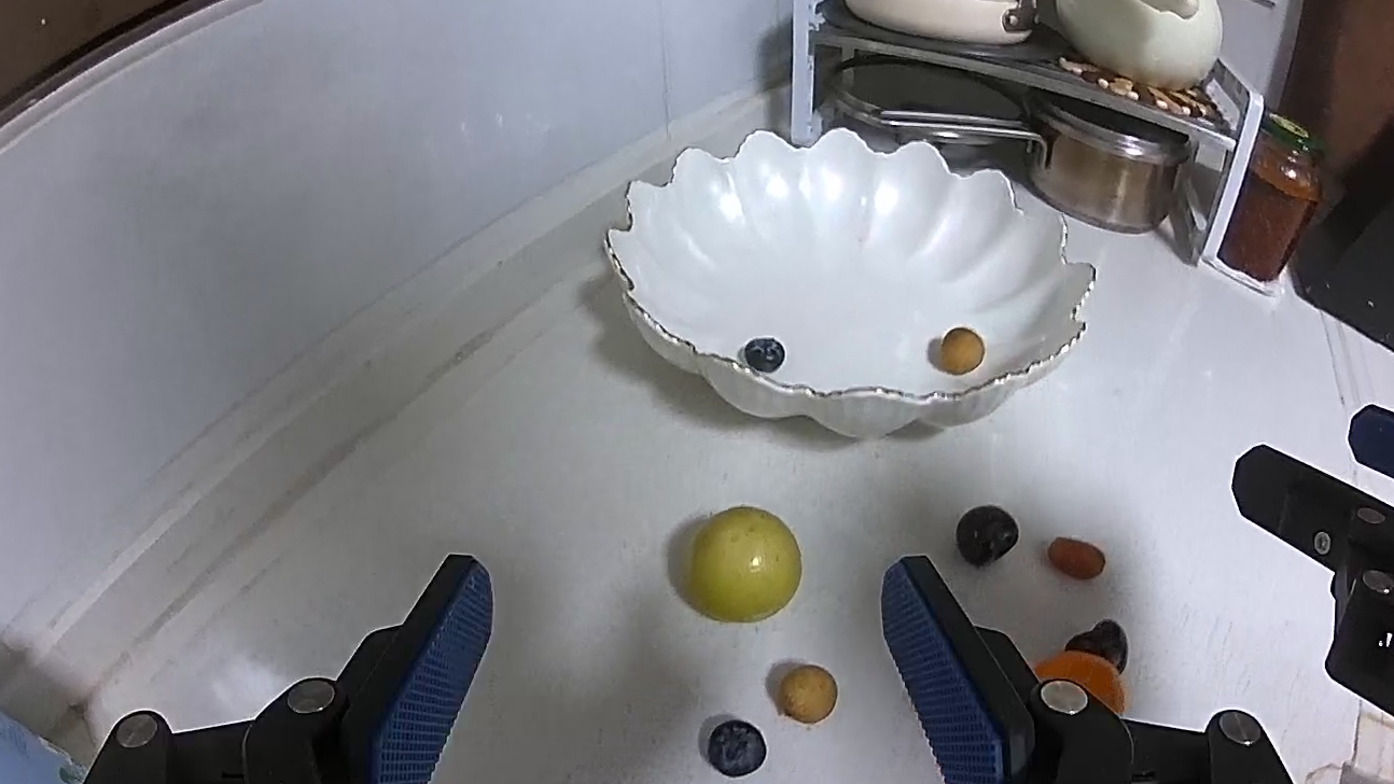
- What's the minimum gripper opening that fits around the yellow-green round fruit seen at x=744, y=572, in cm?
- The width of the yellow-green round fruit seen at x=744, y=572 is 4.4 cm.
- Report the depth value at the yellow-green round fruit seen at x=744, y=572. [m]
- The yellow-green round fruit seen at x=744, y=572 sits 0.245 m from the camera.
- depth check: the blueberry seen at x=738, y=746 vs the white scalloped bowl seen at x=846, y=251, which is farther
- As for the blueberry seen at x=738, y=746 and the white scalloped bowl seen at x=846, y=251, the farther away is the white scalloped bowl.
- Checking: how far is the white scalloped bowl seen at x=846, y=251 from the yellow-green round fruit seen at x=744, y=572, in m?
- The Euclidean distance from the white scalloped bowl seen at x=846, y=251 to the yellow-green round fruit seen at x=744, y=572 measures 0.280 m.
